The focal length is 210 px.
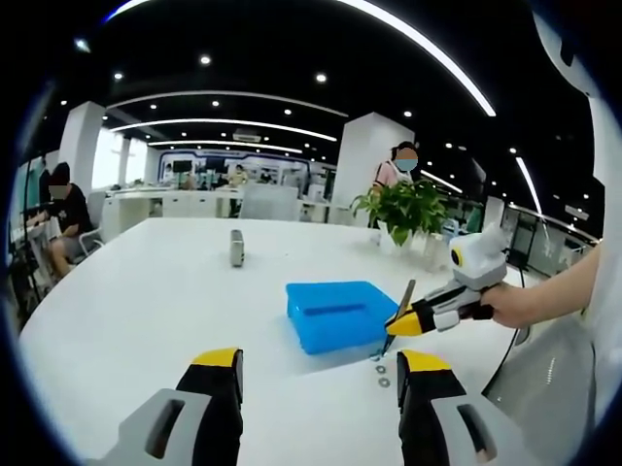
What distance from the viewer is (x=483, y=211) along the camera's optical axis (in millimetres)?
1465

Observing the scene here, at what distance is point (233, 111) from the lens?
11.050 feet

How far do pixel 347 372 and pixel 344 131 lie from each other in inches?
163.95

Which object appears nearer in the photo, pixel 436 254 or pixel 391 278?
pixel 391 278

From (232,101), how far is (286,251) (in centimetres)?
408.9

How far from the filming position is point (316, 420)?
0.160 meters

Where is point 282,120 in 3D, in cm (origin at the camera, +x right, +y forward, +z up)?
(-91.6, 395.3, 304.0)

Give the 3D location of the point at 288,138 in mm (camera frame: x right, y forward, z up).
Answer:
(-856, 4548, 2889)

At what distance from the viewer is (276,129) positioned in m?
4.358

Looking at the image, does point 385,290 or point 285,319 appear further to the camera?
point 385,290

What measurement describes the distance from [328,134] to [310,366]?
5.089m

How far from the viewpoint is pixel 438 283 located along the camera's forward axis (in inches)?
23.30

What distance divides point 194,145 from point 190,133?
41.7 centimetres

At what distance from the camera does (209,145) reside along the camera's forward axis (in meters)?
4.339

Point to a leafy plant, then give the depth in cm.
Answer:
(403,208), 66.9 cm

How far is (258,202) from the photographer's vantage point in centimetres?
158.9

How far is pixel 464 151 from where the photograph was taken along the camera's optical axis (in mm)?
3084
